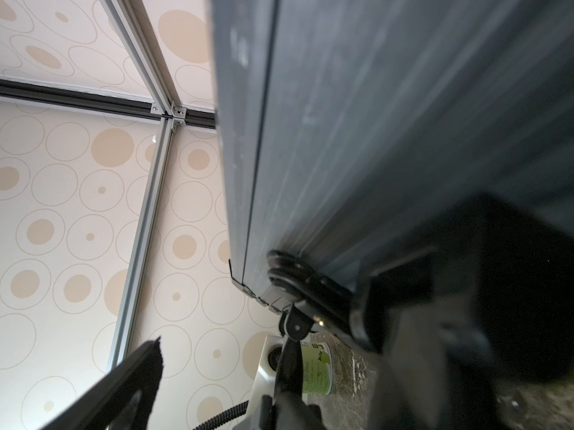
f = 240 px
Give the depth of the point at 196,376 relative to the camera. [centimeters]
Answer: approximately 54.4 cm
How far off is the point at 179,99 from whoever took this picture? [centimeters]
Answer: approximately 60.7 cm
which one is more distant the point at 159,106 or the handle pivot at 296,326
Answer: the point at 159,106
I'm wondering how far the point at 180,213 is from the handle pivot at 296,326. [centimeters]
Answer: approximately 55.0 cm
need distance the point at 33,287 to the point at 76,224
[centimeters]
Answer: approximately 15.4 cm
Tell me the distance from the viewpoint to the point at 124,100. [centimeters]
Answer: approximately 61.3 cm
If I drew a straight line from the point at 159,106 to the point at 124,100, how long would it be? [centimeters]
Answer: approximately 11.7 cm
